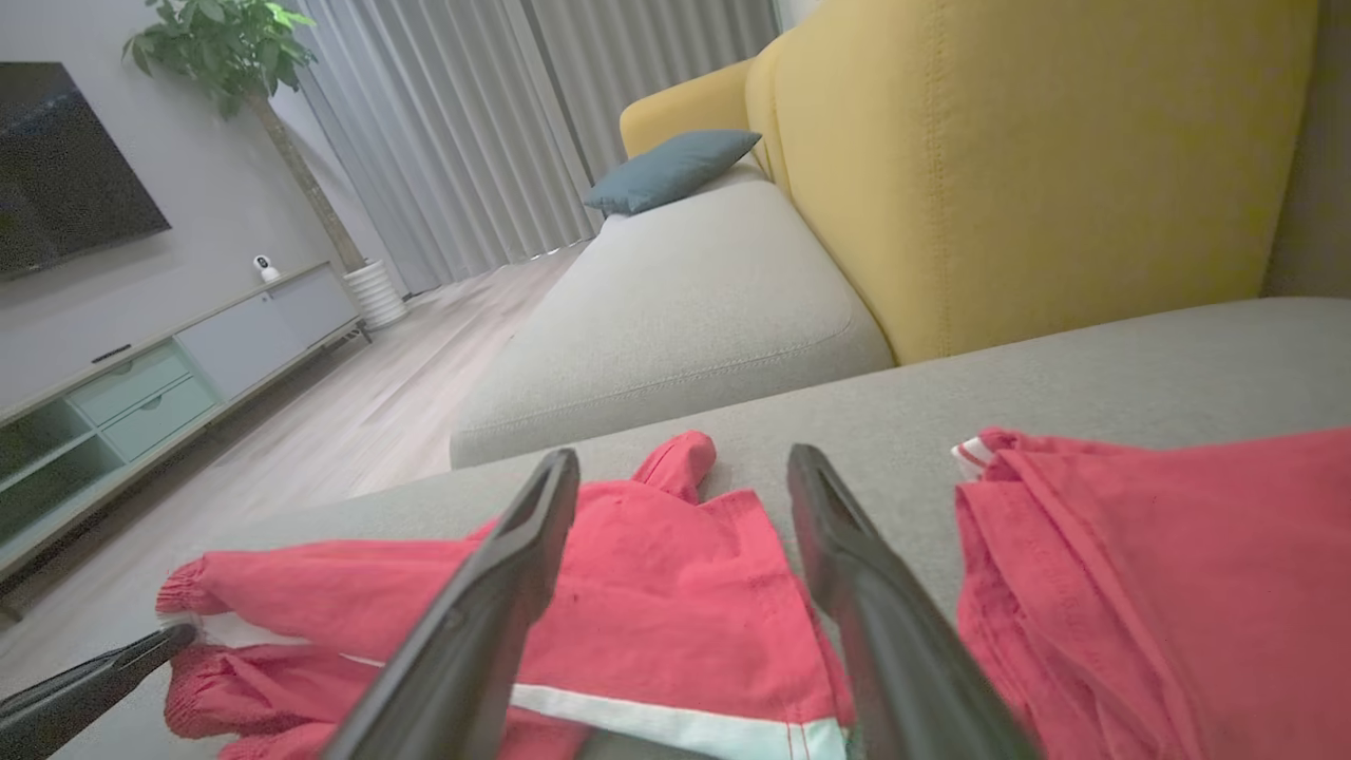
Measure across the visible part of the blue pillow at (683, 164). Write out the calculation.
Physical size ≈ 53.0 cm
Edges: (598, 208), (749, 131)
Size in the image = sqrt((749 - 598)^2 + (208 - 131)^2) = 169 px
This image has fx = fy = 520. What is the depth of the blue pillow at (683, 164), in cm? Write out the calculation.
Depth = focal length * physical size / size in the image = 520 * 53.0 / 169 = 163.1 cm
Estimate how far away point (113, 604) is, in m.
1.27
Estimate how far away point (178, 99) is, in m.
2.42
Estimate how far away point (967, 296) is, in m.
0.46
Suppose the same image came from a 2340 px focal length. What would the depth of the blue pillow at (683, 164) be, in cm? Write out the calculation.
Depth = focal length * physical size / size in the image = 2340 * 53.0 / 169 = 733.8 cm
